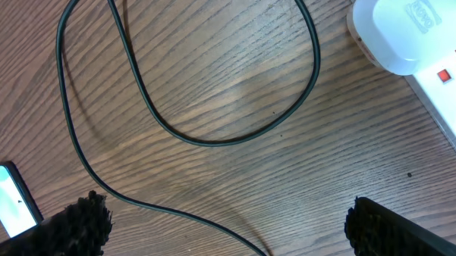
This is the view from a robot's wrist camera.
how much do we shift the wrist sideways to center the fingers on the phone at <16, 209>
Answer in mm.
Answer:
294 left
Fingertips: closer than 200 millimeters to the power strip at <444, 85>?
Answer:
Yes
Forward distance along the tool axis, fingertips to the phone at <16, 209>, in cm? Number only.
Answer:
17.4
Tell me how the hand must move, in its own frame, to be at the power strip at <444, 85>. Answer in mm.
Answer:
126 right, 28 up, 71 forward
